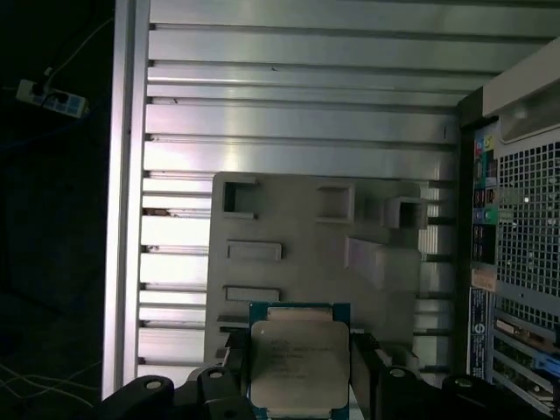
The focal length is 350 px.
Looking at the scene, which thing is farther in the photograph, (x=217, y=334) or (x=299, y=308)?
(x=217, y=334)

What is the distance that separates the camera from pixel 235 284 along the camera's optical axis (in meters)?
0.358

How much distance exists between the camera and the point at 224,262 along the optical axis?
0.358 metres

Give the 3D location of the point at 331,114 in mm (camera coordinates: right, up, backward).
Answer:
(54, 106, -366)

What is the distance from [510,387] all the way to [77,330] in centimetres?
127.1

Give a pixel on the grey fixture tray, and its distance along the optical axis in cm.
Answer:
[307, 236], 36.0 cm

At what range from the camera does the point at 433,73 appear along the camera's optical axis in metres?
0.368

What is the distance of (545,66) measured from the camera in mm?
238

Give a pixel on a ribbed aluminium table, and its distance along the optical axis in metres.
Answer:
(289,122), 0.366 metres

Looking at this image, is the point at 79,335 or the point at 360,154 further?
the point at 79,335

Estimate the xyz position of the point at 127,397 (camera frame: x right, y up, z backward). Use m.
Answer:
(-0.041, -0.050, -0.093)

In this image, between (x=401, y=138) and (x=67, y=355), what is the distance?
130.9 cm

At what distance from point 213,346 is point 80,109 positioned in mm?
1121

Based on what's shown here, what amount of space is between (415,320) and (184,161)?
298 mm

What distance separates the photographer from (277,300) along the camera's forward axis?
0.347 metres

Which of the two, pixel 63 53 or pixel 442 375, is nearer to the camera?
pixel 442 375

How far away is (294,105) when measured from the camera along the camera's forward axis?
36.8cm

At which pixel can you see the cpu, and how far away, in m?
(297,357), 0.143 m

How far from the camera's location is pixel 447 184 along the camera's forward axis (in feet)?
1.207

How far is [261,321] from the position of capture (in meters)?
0.145
